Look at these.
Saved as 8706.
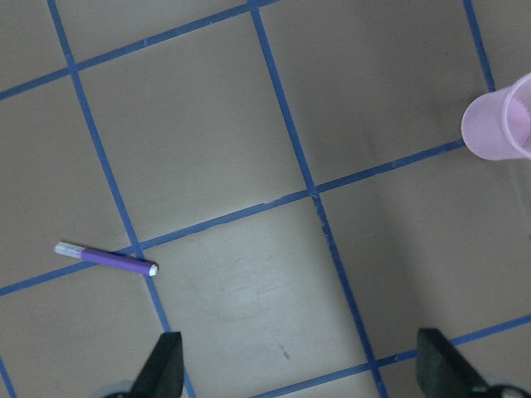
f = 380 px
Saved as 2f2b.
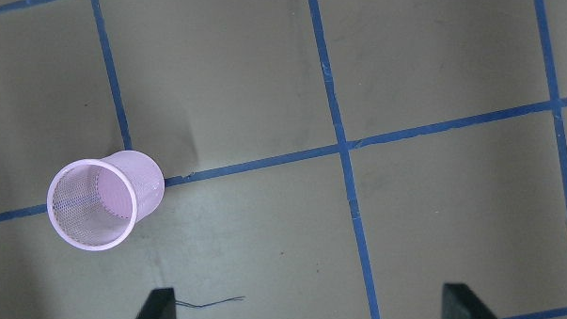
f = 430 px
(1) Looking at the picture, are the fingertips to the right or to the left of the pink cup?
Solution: Right.
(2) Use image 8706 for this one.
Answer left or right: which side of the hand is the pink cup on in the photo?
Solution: Right.
